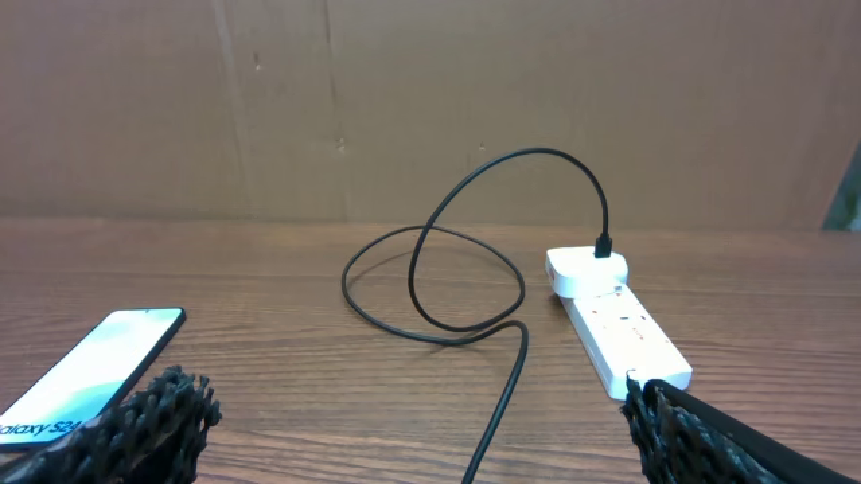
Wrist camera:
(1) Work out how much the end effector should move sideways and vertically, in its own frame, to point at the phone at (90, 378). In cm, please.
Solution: Shift 27.2 centimeters to the left and 17.5 centimeters down.
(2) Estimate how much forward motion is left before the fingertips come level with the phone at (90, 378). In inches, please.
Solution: Close to 7.7 inches.
